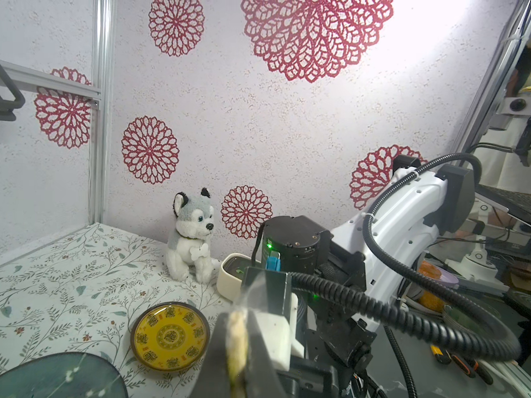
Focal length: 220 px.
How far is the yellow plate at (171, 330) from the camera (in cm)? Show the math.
Actual size ≈ 13.7 cm
Edge pixels: (158, 369), (181, 302)
Size in pixels = √((181 - 158)² + (369 - 302)²) = 71 px
Distance from the camera = focal length · actual size / size in pixels = 220 · 13.7 / 71 = 42.5 cm
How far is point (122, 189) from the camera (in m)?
0.805
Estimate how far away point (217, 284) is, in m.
0.603
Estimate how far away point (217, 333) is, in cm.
7.4
